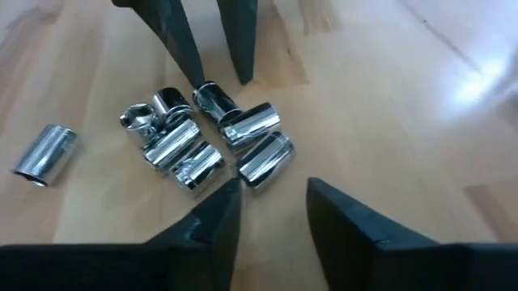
the silver socket at <44, 160> z distance from camera:
0.117 metres.
the silver socket at <44, 160> len:
0.028 metres.
